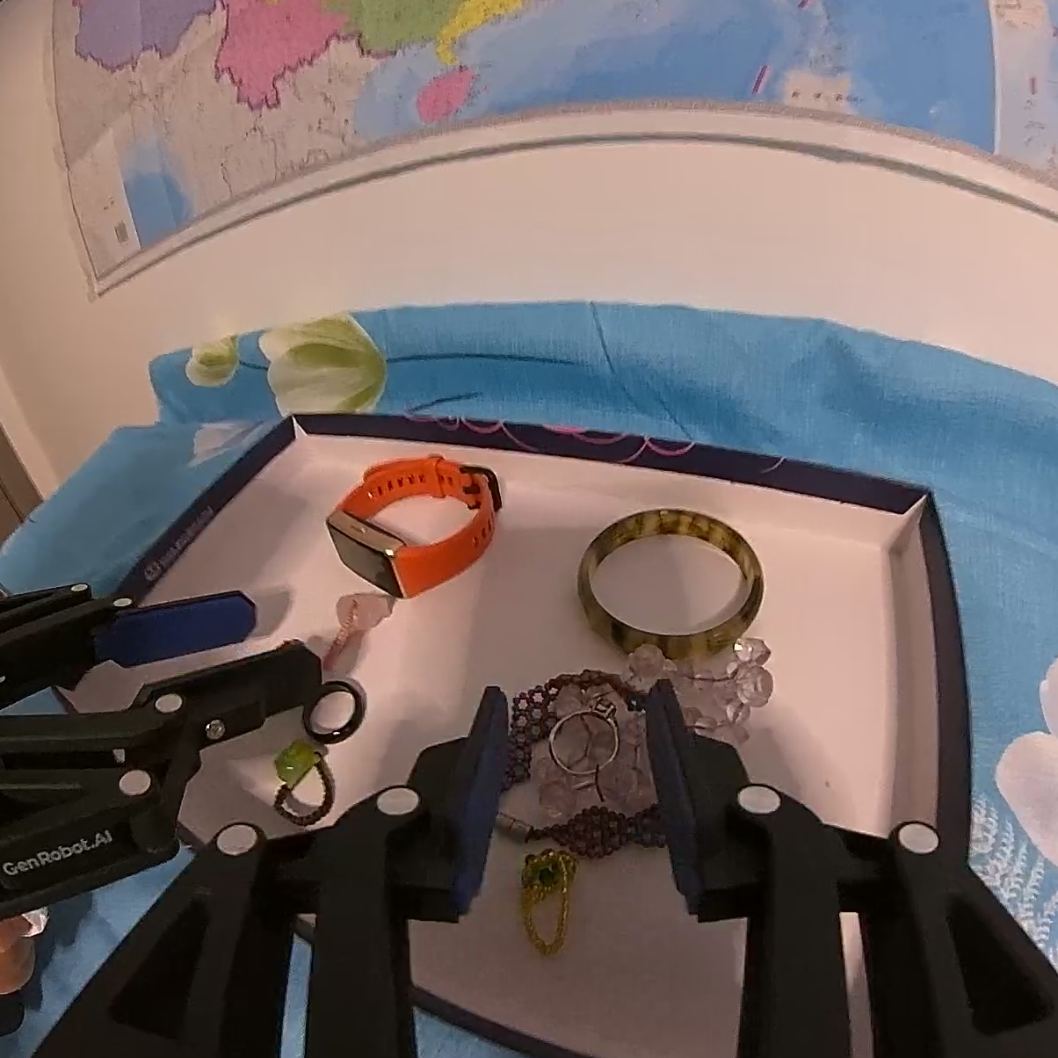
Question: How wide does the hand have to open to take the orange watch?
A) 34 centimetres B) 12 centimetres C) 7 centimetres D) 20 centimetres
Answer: C) 7 centimetres

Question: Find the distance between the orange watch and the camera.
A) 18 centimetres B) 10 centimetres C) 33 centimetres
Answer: A) 18 centimetres

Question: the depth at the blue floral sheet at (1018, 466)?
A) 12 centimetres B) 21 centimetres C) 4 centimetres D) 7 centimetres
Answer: B) 21 centimetres

